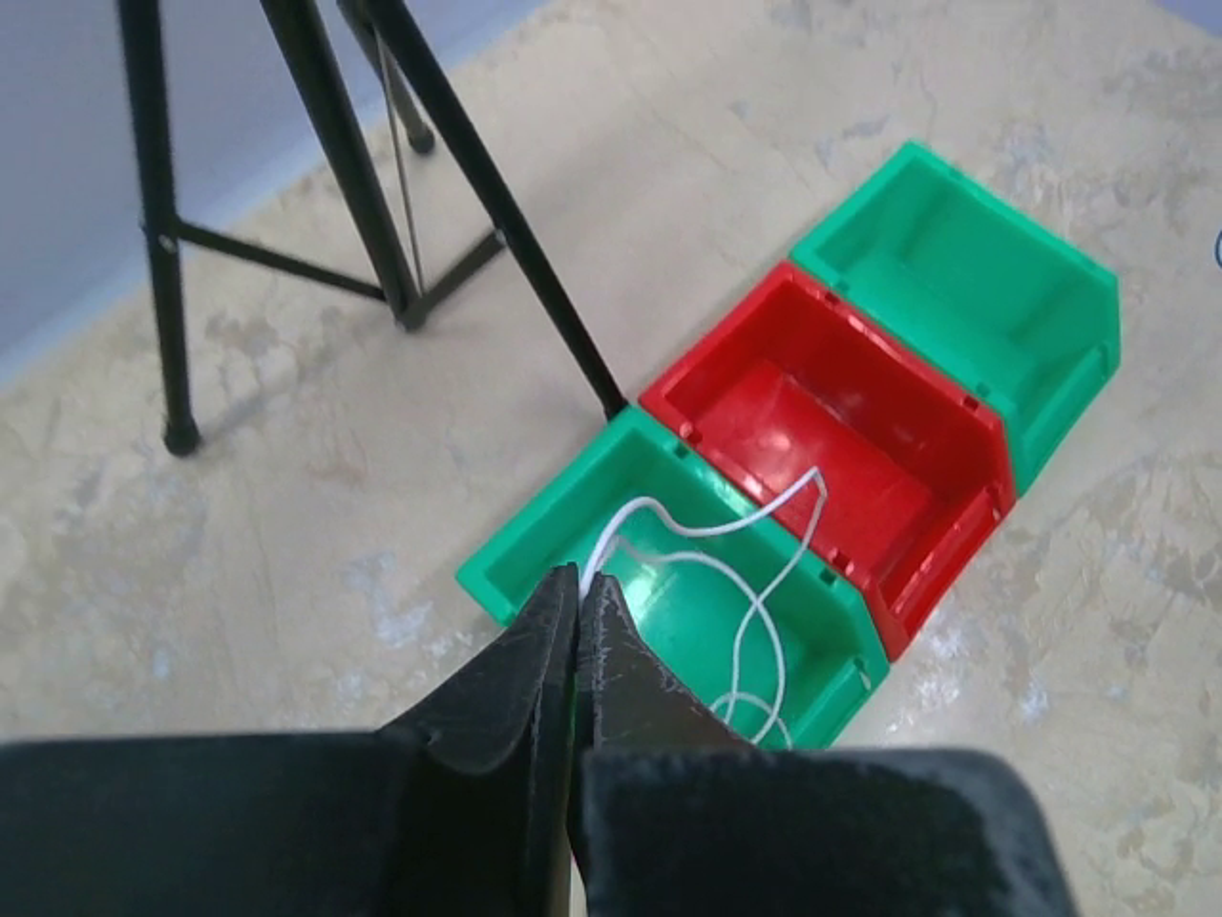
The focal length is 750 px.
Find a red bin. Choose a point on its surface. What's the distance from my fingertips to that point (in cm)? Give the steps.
Where the fingertips would meet: at (581, 587), depth ≈ 14.8 cm
Red bin: at (795, 383), depth ≈ 45.7 cm
Ahead = object depth - fingertip depth = 45.7 - 14.8 = 30.9 cm
Right of the fingertips ≈ 11.4 cm
Down from the fingertips ≈ -7.4 cm
Straight-line distance = sqrt(ahead^2 + right^2 + down^2) = sqrt(30.9^2 + 11.4^2 + (-7.4)^2) = 33.8 cm
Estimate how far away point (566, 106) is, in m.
0.54
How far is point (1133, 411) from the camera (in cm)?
46.5
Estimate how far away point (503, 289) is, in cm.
48.0
